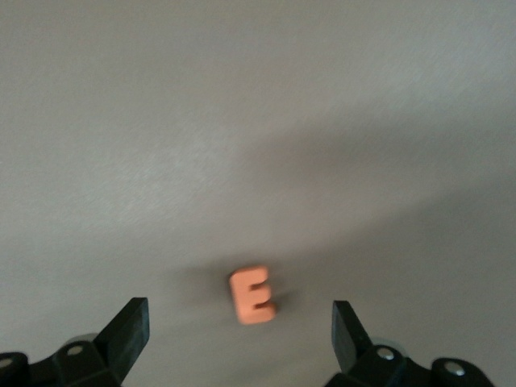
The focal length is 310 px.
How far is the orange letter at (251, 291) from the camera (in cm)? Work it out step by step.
True size ≈ 3.3 cm
Endpoints: (246, 268), (258, 322)
Size in the image = sqrt((258 - 246)^2 + (322 - 268)^2) = 55 px
Distance = focal length * true size / size in the image = 310 * 3.3 / 55 = 18.6 cm
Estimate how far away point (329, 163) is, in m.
0.18
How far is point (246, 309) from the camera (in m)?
0.18
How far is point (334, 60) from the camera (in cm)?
17.2
